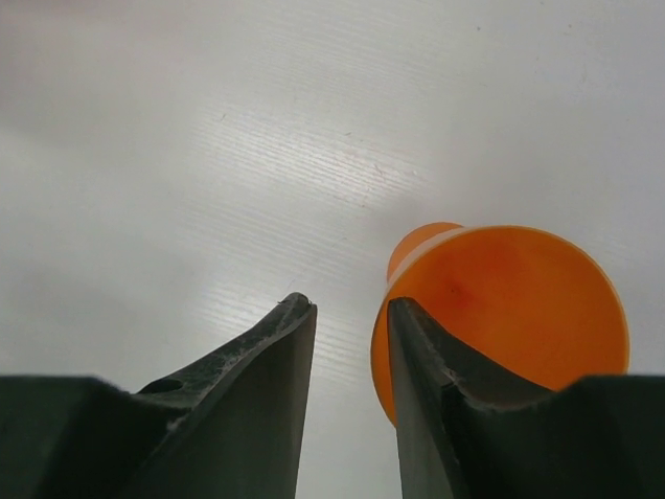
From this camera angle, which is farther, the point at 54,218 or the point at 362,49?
the point at 54,218

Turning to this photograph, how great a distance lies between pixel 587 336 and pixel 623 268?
0.560ft

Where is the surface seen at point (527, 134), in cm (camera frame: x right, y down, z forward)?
(12.9, -7.6, 29.0)

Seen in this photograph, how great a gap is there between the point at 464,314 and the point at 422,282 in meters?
0.021

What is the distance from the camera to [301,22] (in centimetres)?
29.9

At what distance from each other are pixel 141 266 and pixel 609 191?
1.069 feet

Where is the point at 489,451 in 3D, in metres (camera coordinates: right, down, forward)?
(0.018, 0.023, 0.051)

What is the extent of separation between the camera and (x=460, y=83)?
291 millimetres

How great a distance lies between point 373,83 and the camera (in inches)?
11.72

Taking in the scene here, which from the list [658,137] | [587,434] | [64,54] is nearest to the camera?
[587,434]

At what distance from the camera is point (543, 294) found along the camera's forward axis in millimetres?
163

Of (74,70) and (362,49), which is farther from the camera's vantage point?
(74,70)

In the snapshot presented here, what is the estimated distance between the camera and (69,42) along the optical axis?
1.043ft

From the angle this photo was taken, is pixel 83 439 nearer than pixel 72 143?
Yes

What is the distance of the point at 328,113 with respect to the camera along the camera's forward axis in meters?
0.303

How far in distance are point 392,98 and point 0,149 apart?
0.919 ft

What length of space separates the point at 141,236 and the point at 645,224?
346mm

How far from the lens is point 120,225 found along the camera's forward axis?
328 mm

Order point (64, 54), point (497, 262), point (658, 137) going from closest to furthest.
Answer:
point (497, 262), point (658, 137), point (64, 54)

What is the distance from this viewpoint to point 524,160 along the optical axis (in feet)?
0.957

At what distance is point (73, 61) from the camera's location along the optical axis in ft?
1.046

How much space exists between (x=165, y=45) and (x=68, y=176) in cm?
11.5

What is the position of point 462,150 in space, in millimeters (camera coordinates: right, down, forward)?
(87, -66, 296)
